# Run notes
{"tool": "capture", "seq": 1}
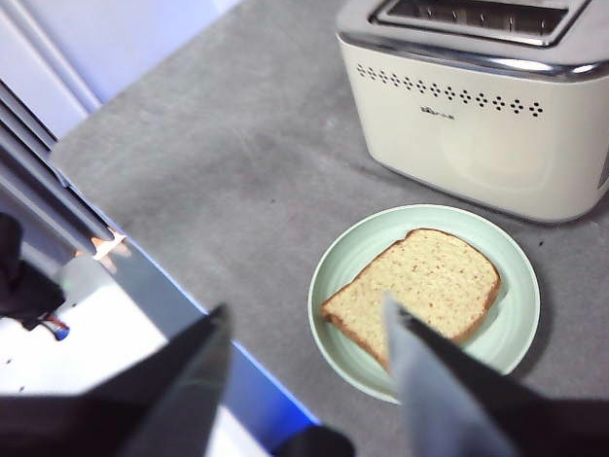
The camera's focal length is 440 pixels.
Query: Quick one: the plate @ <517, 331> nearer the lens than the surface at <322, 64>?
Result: Yes.
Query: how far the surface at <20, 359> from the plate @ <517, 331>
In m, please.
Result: 0.519 meters.
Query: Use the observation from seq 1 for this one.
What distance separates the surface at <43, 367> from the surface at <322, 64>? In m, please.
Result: 0.552 meters.
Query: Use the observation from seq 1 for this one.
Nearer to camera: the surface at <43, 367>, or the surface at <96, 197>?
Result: The surface at <43, 367>.
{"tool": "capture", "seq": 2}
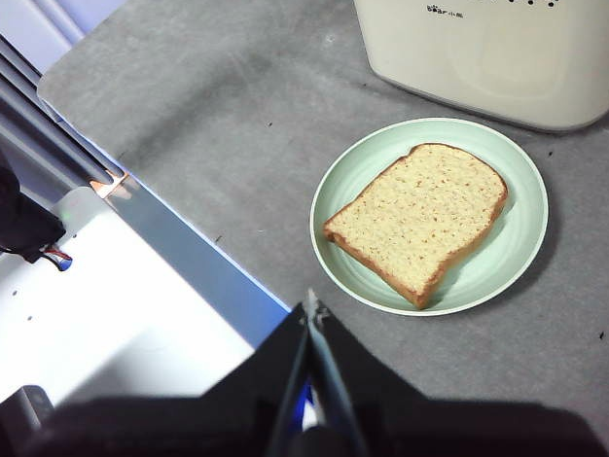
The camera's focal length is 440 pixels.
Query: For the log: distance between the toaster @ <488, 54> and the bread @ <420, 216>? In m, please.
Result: 0.139 meters.
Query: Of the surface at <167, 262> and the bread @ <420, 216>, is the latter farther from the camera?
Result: No.
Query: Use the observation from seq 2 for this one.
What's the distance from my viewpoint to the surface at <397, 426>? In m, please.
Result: 0.054 meters.
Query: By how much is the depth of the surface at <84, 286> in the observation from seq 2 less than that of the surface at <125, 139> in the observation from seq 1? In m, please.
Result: 0.243 meters.
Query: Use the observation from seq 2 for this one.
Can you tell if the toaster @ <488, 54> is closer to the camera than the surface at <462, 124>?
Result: Yes.
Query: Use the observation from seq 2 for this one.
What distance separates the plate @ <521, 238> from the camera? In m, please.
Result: 0.350 meters.
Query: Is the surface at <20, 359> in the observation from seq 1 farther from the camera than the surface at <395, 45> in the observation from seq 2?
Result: Yes.
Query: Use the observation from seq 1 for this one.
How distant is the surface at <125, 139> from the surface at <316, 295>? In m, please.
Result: 0.481 meters.
